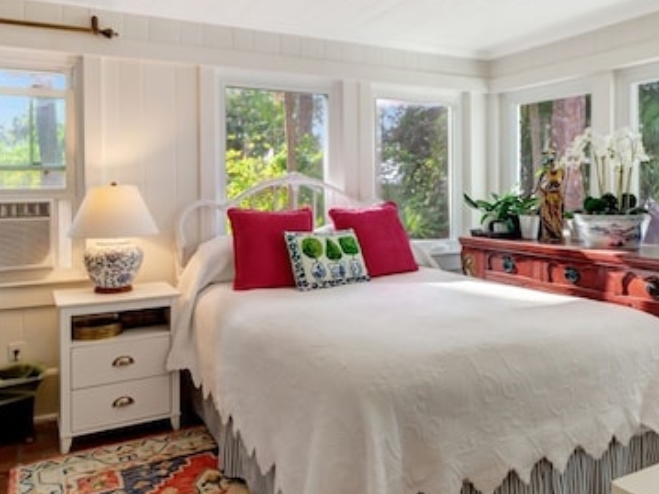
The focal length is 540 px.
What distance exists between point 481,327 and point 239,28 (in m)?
2.40

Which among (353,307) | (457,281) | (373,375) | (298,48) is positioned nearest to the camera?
(373,375)

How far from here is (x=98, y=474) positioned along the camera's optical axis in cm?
240

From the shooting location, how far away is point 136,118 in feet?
9.87

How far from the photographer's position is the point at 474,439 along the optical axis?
1548 millimetres

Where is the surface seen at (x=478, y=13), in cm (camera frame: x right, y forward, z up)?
(88, 306, 139)

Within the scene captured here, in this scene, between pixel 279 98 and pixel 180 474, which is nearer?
pixel 180 474

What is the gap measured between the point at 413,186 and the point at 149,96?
2.00m

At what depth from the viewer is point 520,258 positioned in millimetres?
3172

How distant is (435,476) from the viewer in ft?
4.90

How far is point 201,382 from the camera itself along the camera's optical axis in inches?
103

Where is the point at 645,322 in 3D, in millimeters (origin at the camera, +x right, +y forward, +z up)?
(1117, 1942, -258)

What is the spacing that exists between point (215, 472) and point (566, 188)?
9.28ft

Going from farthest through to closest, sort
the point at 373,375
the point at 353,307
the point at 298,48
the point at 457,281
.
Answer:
1. the point at 298,48
2. the point at 457,281
3. the point at 353,307
4. the point at 373,375

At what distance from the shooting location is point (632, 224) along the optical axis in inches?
111

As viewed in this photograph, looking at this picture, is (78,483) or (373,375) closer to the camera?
(373,375)

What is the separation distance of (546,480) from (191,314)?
1.74 metres

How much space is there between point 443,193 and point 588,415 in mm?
2614

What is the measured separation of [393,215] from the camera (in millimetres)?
3197

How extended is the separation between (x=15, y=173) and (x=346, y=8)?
203 cm

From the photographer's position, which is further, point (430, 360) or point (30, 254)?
point (30, 254)

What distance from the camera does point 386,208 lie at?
3.21 m

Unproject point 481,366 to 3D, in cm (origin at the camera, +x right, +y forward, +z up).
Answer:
(44, 160, -34)
